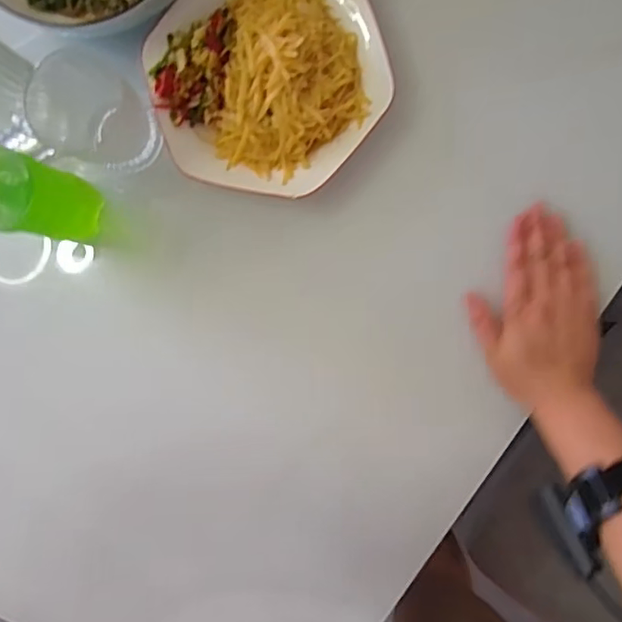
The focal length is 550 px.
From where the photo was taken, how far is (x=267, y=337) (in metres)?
0.652

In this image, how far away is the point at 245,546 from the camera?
0.603m

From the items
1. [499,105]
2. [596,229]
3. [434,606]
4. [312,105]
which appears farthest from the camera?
[434,606]

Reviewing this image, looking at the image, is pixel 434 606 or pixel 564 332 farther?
pixel 434 606

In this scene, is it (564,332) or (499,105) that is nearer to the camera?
(564,332)

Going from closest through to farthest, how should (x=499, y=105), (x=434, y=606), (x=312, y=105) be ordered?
1. (x=312, y=105)
2. (x=499, y=105)
3. (x=434, y=606)

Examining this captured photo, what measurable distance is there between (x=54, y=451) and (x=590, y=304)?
0.562 metres

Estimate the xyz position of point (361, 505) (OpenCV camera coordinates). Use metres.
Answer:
(0.058, 0.220, 0.620)

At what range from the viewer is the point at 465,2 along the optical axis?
1.884 ft

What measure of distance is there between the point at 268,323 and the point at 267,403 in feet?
0.308

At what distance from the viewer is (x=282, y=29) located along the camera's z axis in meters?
0.452

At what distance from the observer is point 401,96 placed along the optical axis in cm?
60.3

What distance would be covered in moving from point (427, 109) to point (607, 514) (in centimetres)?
43.8

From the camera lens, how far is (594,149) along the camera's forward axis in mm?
533

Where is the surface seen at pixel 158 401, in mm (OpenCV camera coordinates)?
(-175, 104, 641)

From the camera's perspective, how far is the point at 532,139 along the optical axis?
0.569 meters

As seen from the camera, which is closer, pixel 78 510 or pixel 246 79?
pixel 246 79

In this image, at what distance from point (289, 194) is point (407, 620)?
50.8 centimetres

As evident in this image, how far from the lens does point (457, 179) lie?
0.604m

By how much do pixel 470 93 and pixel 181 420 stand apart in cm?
48.7

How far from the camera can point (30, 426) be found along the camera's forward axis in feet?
2.001

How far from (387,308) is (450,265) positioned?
87 mm

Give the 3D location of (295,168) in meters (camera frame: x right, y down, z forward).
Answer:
(-0.013, -0.125, 0.485)
